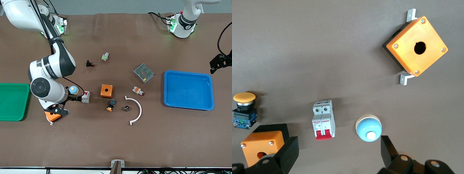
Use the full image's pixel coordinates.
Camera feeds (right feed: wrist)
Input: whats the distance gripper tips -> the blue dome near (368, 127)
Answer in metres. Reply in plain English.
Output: Around 0.168 meters, I'd say.
